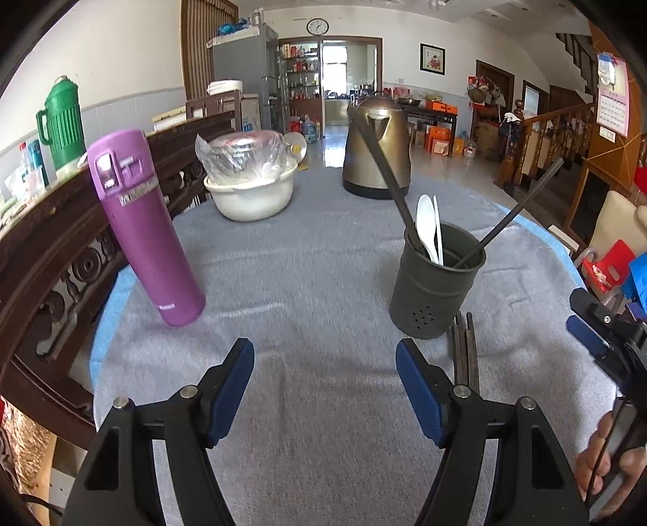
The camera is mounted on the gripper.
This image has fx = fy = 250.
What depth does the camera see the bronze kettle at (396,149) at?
44.1 centimeters from the camera.
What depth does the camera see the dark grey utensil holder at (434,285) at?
19.6 centimeters from the camera.
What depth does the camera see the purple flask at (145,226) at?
18.2 centimeters from the camera.
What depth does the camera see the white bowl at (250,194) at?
38.9 centimeters from the camera.
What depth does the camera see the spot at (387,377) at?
21.6 centimeters from the camera.
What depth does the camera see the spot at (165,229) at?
20.7 centimeters from the camera.
